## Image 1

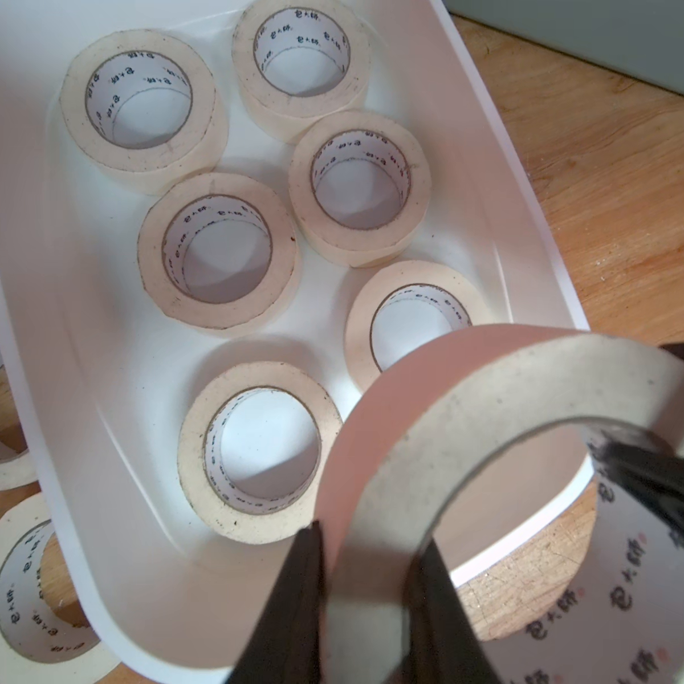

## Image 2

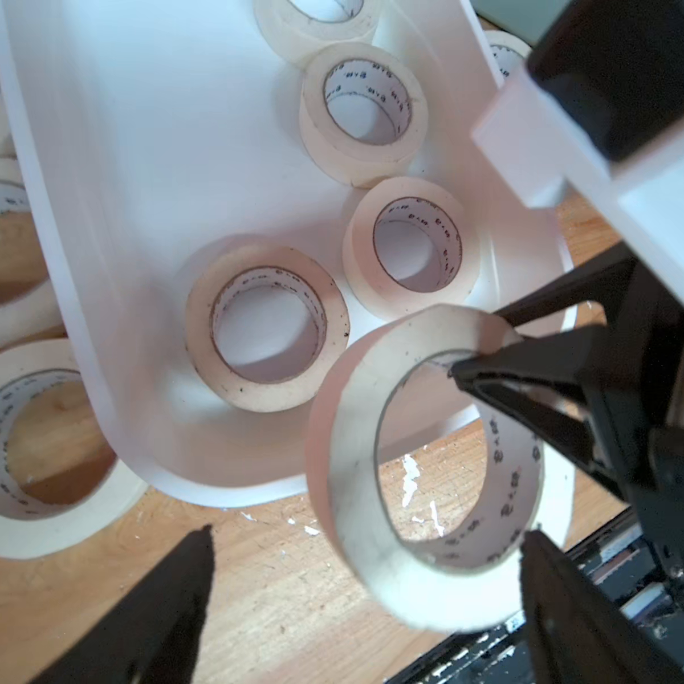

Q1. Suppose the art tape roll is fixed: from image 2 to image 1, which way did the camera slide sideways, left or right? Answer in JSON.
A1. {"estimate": "right"}

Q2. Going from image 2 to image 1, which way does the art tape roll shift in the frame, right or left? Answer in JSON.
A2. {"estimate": "left"}

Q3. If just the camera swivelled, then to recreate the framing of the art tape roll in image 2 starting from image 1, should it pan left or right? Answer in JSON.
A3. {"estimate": "left"}

